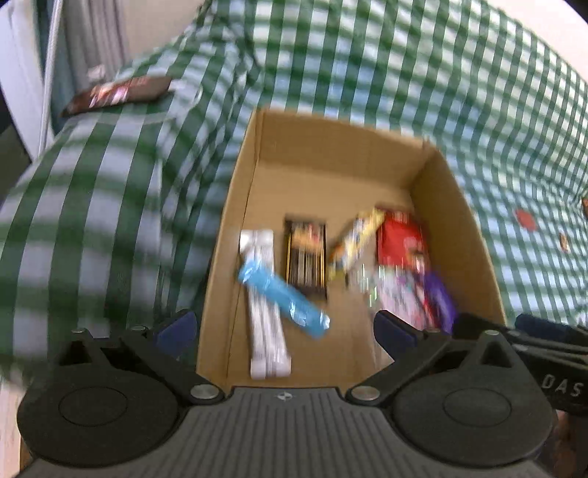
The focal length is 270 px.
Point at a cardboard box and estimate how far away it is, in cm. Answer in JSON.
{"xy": [298, 165], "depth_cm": 41.6}
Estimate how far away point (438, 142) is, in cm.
56.3
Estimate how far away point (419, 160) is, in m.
0.380
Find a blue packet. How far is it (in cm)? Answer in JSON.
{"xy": [254, 274], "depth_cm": 29.2}
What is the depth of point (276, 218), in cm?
36.3
